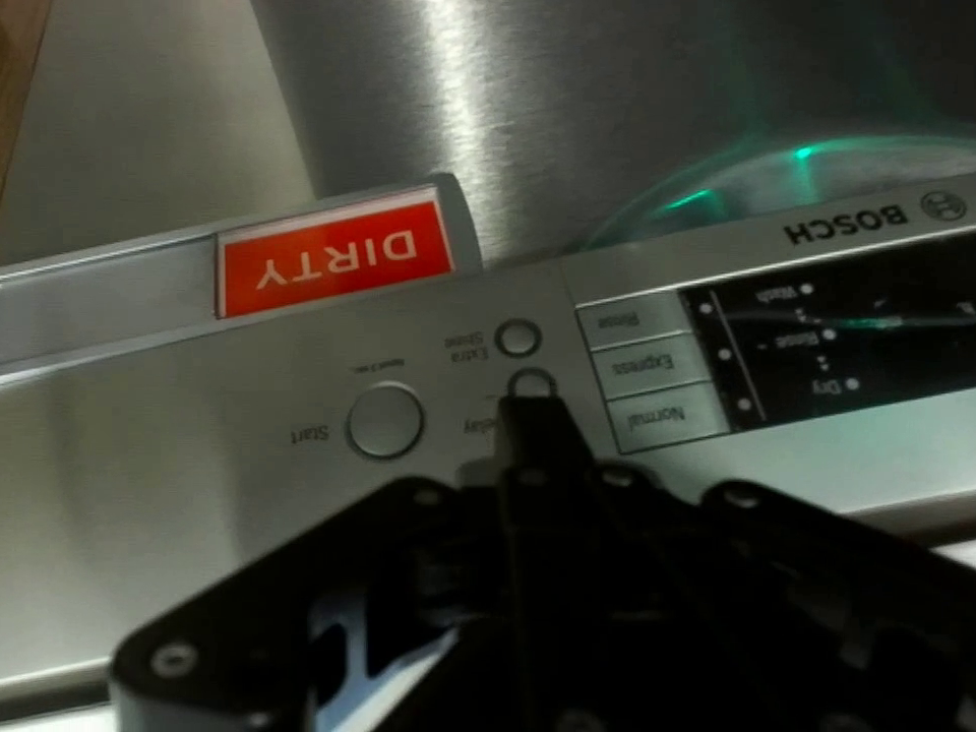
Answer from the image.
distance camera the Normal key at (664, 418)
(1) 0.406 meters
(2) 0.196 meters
2
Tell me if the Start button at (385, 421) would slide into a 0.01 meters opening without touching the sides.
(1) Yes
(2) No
2
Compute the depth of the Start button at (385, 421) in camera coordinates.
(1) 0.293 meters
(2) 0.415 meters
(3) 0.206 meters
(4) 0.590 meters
3
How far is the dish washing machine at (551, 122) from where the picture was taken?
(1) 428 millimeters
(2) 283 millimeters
2
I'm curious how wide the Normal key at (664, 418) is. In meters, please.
0.014 meters
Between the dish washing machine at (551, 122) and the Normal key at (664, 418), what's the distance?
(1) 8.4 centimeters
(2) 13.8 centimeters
2
